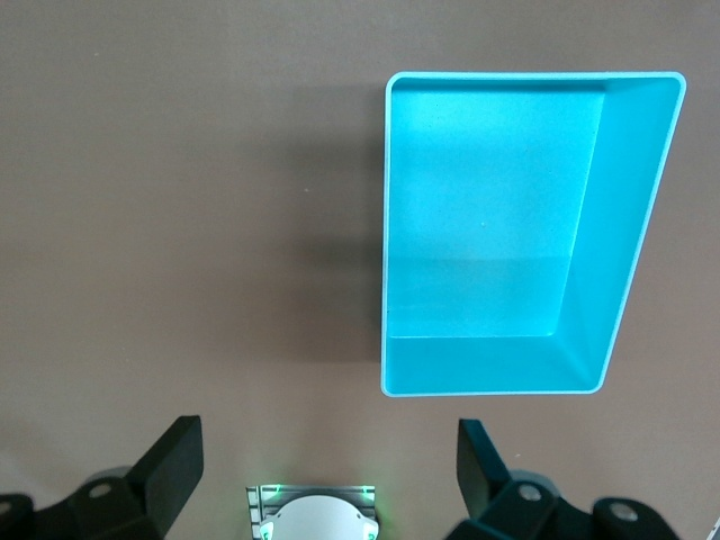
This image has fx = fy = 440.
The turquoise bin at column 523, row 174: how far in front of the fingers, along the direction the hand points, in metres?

0.324

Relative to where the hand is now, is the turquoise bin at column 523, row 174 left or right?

right

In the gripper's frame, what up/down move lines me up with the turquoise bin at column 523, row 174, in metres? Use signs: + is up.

0.128

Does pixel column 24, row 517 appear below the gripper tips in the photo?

yes

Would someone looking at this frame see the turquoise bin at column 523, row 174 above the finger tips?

yes

